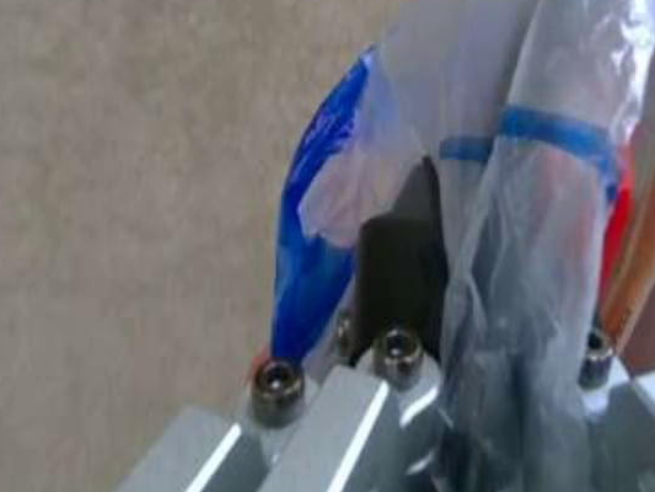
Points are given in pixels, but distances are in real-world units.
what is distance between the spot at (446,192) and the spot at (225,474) Around 0.054 m.
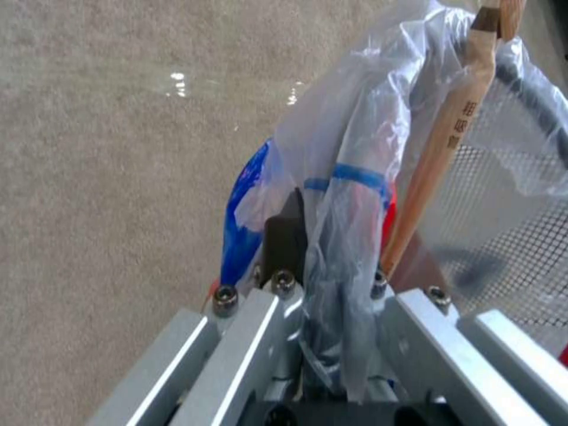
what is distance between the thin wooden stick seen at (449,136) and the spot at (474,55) Around 0.026 m.
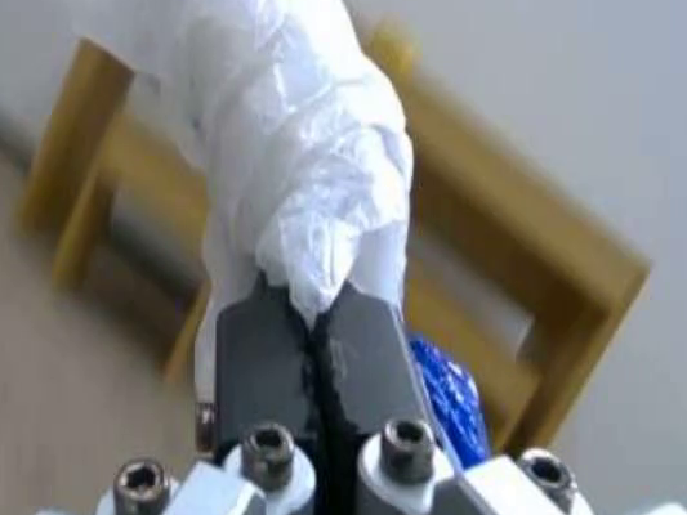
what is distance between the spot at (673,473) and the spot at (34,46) Around 2.270 m.
